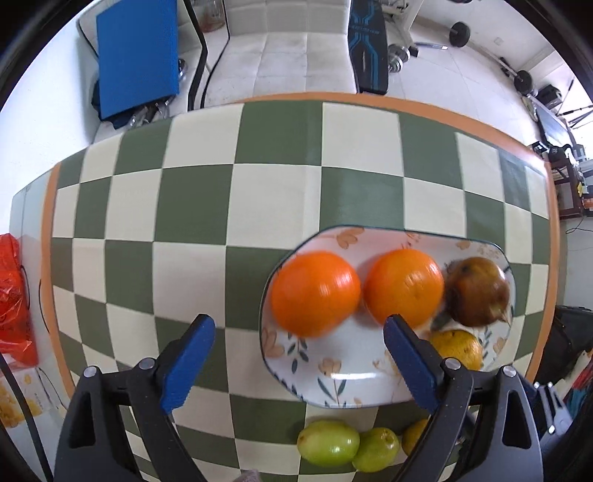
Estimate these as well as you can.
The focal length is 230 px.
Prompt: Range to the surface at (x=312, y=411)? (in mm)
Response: The depth is 199 millimeters.

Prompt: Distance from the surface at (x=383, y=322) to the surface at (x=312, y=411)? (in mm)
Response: 135 millimeters or so.

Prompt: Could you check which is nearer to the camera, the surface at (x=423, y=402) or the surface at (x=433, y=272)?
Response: The surface at (x=423, y=402) is closer.

